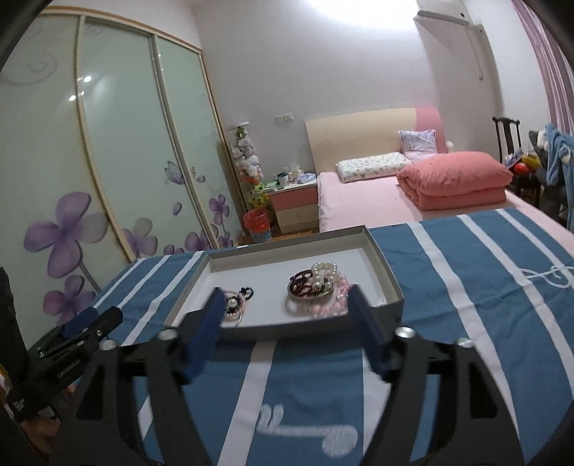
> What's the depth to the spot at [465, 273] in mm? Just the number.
250
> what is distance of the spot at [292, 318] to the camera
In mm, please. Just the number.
283
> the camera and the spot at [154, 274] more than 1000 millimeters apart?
no
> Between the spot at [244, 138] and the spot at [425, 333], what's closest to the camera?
spot at [425, 333]
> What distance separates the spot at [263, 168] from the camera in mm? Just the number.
2314
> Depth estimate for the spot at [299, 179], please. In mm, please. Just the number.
2066
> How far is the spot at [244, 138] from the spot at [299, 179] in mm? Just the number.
683
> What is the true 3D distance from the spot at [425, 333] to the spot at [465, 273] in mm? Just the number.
133
